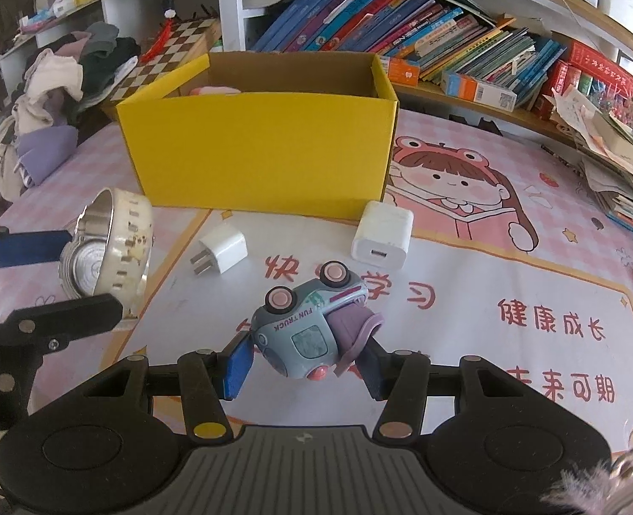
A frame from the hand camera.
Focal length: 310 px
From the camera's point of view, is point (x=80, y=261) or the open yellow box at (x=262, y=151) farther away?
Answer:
The open yellow box at (x=262, y=151)
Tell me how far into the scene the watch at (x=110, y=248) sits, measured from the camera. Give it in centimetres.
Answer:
Approx. 10.9 centimeters
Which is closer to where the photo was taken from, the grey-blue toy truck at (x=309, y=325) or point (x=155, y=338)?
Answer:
The grey-blue toy truck at (x=309, y=325)
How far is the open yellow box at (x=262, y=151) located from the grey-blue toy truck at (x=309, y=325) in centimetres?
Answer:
Approx. 16.7 centimeters
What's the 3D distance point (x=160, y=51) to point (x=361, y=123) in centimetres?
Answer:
Approx. 54.3 centimeters
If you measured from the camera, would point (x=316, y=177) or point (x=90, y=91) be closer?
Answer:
Point (x=316, y=177)
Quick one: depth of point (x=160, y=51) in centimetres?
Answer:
Approx. 48.3 centimeters
